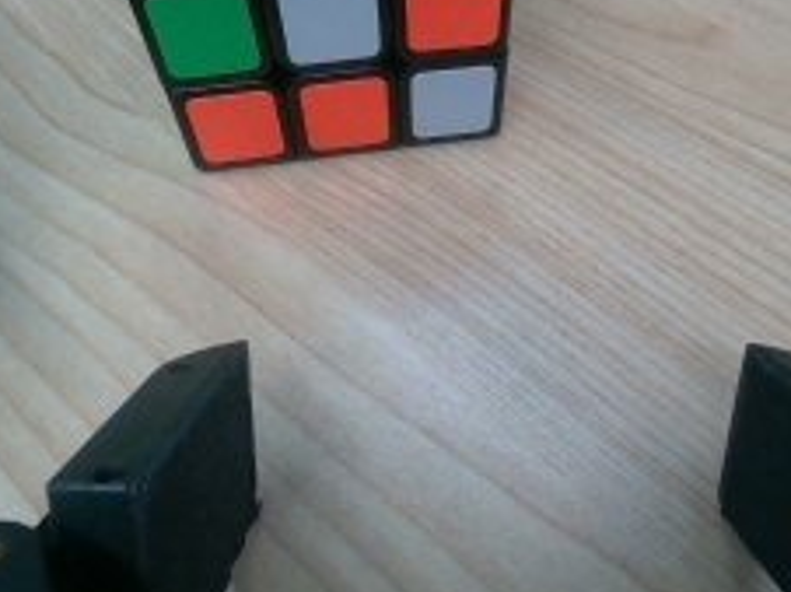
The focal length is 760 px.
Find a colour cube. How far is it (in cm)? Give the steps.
Pixel: (316, 40)
Edges: (152, 56), (505, 56)
Span in pixels = 505 - 152 = 353 px
True span ~ 5.5 cm
Distance = focal length * true span / span in pixels = 760 * 5.5 / 353 = 11.8 cm
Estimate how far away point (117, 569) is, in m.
0.07
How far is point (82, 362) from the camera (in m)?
0.12
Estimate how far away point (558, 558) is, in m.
0.10
